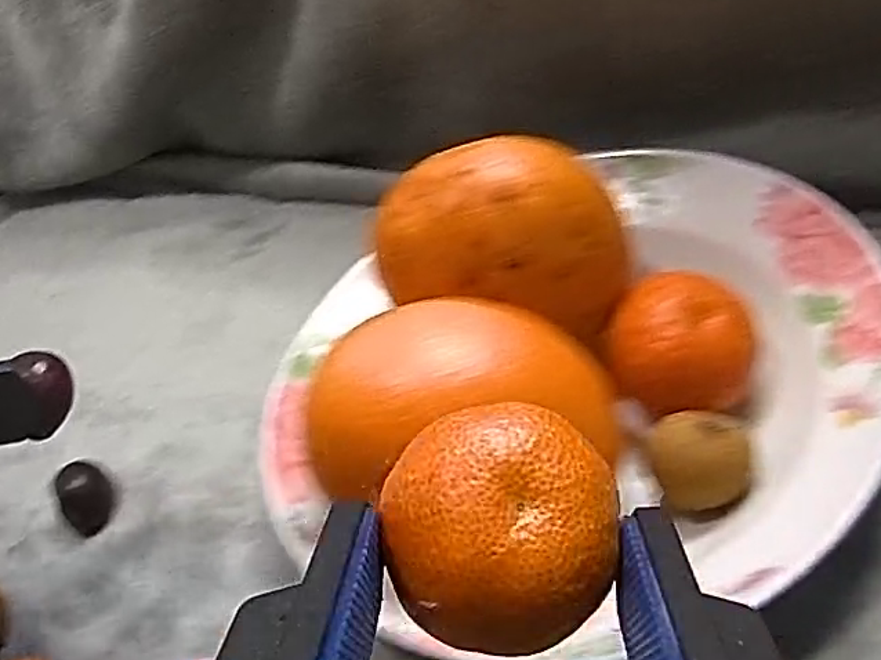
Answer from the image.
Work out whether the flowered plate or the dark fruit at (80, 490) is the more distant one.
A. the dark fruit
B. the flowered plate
A
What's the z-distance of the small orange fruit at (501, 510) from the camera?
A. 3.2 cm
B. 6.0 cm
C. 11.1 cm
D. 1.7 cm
C
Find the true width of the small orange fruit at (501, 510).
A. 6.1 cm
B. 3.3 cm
B
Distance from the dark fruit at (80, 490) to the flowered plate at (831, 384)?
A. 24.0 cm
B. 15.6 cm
A
